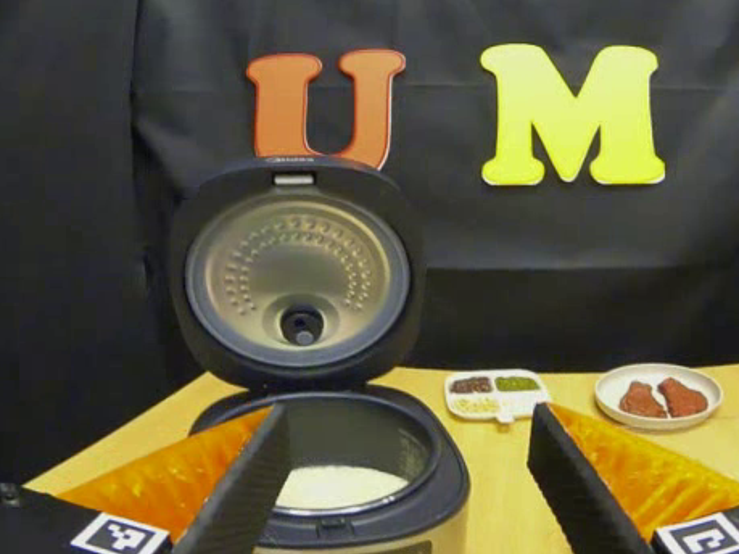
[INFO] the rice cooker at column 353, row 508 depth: 13 inches
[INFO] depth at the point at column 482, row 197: 34 inches
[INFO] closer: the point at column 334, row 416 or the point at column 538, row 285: The point at column 334, row 416
